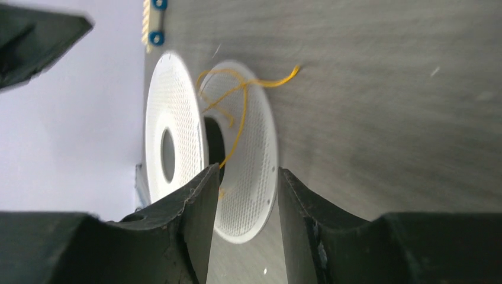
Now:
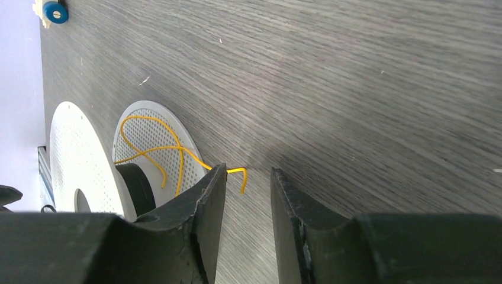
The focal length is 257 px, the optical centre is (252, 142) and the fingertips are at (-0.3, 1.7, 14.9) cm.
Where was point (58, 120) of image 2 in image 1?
[158, 70]
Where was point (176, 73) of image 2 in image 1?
[239, 28]
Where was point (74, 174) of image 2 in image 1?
[165, 116]
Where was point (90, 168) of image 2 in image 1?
[179, 106]
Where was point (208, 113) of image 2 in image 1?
[265, 43]
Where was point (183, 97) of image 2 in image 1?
[245, 44]
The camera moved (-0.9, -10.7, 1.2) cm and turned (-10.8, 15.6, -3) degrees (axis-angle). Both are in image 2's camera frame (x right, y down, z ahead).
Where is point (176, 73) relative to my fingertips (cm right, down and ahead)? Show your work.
In image 1: (239, 28)
Lens distortion: small
Without the rotation = (239, 28) rotated by (10.8, -15.6, 3) degrees = (169, -47)
Shift in y = -47 − 73 = -120 px
Pixels from centre = -47 − 142 = -189 px
Depth = (focal length × move down − pixels from centre × move ahead) / shift = (257 × (-10.7) − (-189) × 1.2) / (-120) = (-2749.9 − (-226.8)) / (-120) = -2523.1 / (-120) = 21.0 cm
Right of the camera ≈ -6.3 cm
Down from the camera ≈ -5.8 cm
From the fingertips = (right, down, depth) − fingertips = (-6.3, -5.8, 21.0) − (-0.3, 1.7, 14.9) = (-6.0, -7.5, 6.1) cm
Would the fingertips close on that exact spot? no
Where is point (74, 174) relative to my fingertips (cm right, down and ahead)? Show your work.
In image 1: (165, 116)
Lens distortion: small
Without the rotation = (165, 116) rotated by (10.8, -15.6, 3) degrees = (74, 50)
Shift in y = 50 − 174 = -124 px
Pixels from centre = 50 − 142 = -92 px
Depth = (focal length × move down − pixels from centre × move ahead) / shift = (257 × (-10.7) − (-92) × 1.2) / (-124) = (-2749.9 − (-110.4)) / (-124) = -2639.5 / (-124) = 21.3 cm
Right of the camera ≈ -14.9 cm
Down from the camera ≈ 2.7 cm
From the fingertips = (right, down, depth) − fingertips = (-14.9, 2.7, 21.3) − (-0.3, 1.7, 14.9) = (-14.6, 1.0, 6.4) cm
Would the fingertips close on that exact spot? no
